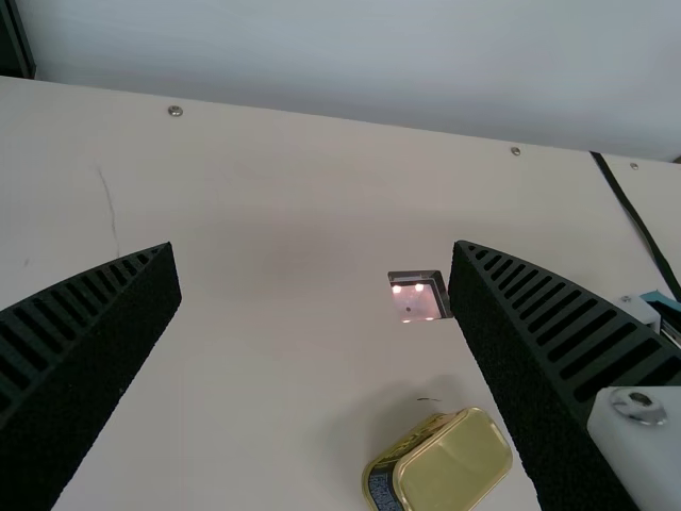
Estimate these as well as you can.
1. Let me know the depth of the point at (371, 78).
Approx. 500 mm.
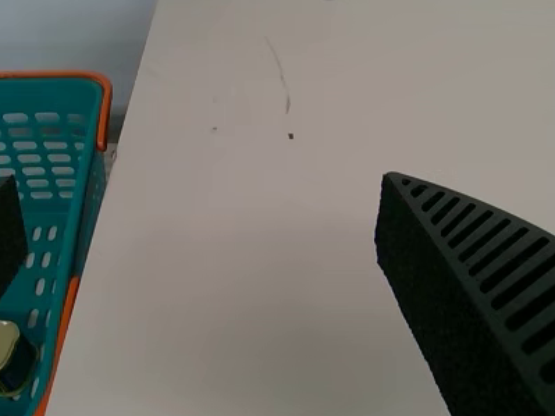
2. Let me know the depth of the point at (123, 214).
Approx. 354 mm.
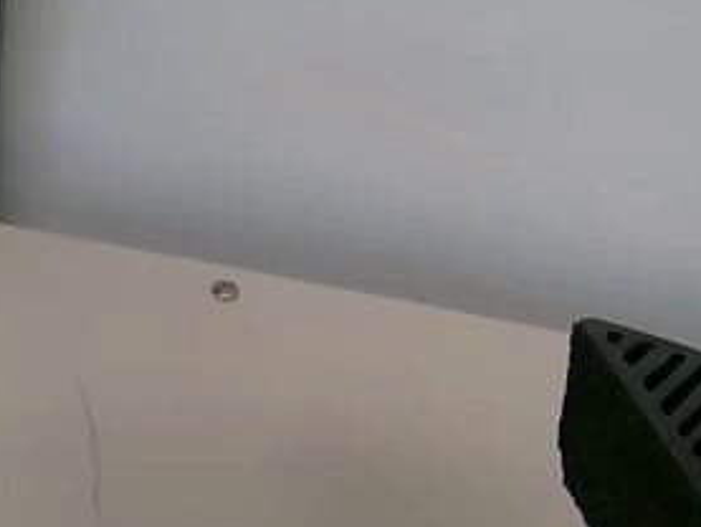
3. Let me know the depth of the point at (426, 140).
Approx. 530 mm.
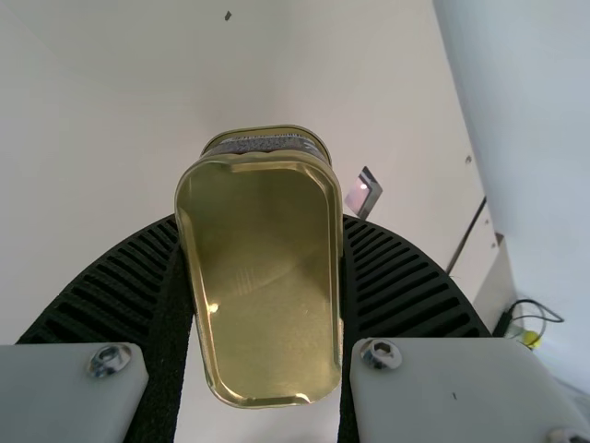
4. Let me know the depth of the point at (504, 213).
Approx. 854 mm.
